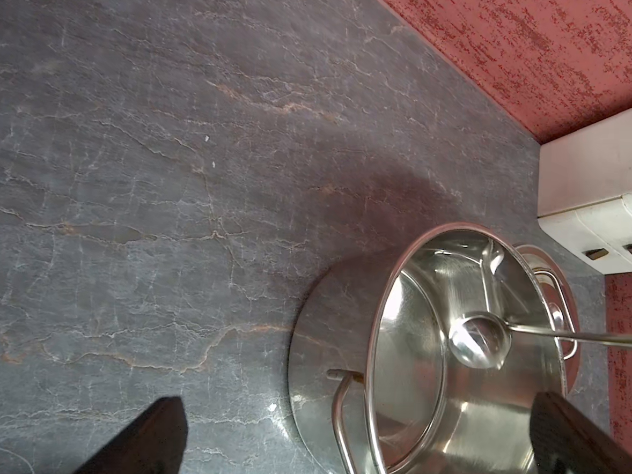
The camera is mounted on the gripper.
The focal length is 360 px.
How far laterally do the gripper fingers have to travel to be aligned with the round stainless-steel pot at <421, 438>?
3.2in to the right.
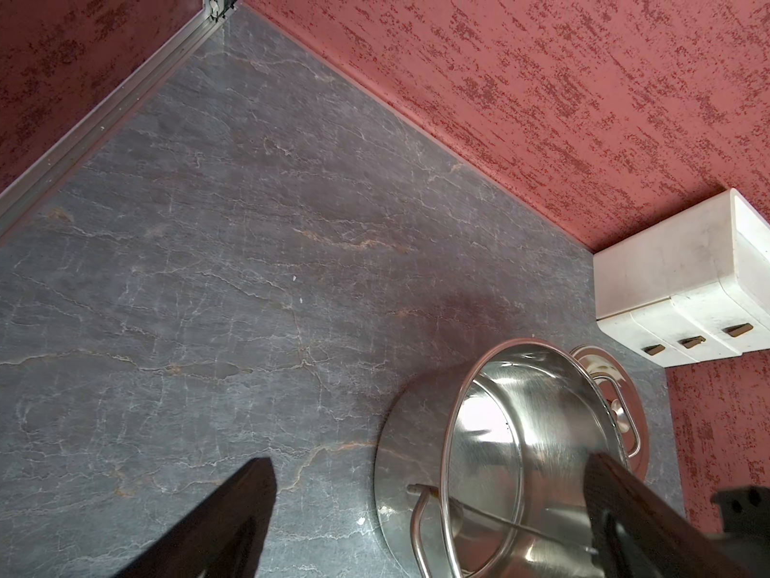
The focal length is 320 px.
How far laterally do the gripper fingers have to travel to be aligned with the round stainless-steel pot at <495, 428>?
4.0in to the right.
